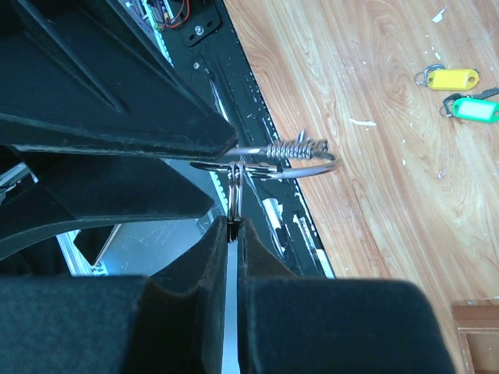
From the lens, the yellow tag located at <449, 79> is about 33.8 cm away.
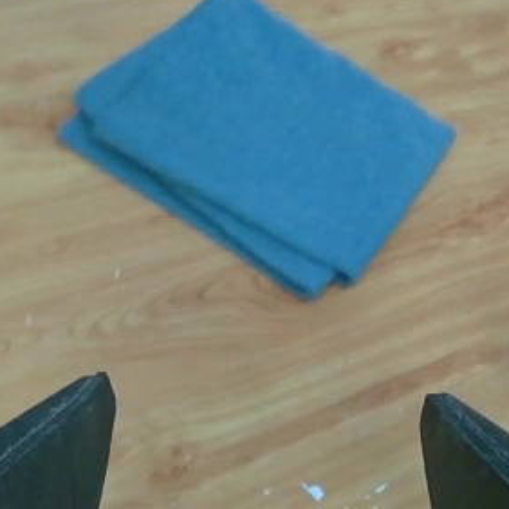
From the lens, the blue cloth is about 53.7 cm away.
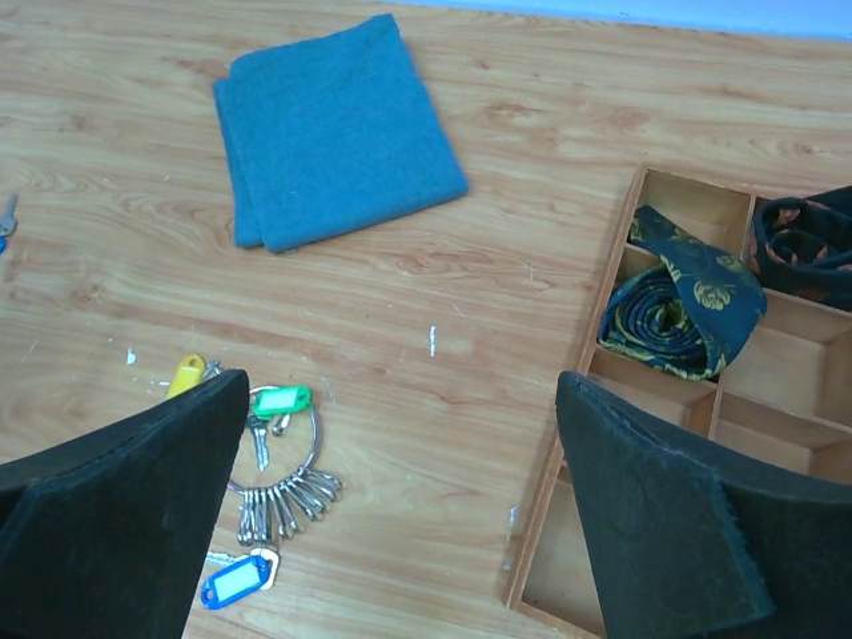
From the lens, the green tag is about 39.2 cm away.
